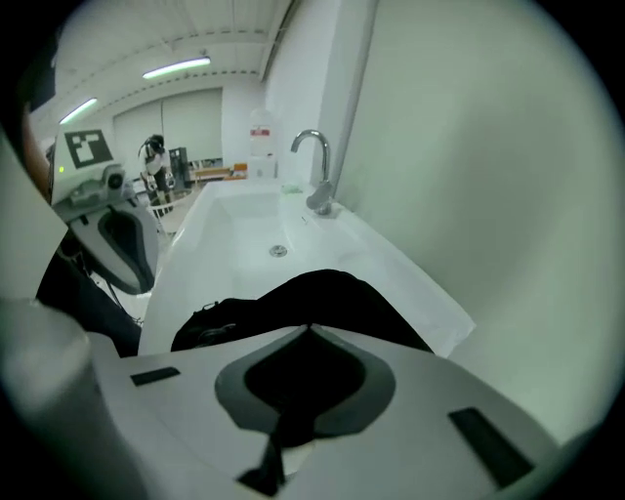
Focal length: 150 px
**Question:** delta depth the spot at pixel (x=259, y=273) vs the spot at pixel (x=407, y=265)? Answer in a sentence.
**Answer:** Depth-wise, the spot at pixel (x=259, y=273) exceeds the spot at pixel (x=407, y=265) by 165 millimetres.

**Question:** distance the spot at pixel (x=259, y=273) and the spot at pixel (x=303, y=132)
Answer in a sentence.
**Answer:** As the crow flies, the spot at pixel (x=259, y=273) to the spot at pixel (x=303, y=132) is 468 millimetres.

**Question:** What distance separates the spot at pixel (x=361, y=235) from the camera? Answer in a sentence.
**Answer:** The camera is separated from the spot at pixel (x=361, y=235) by 396 millimetres.

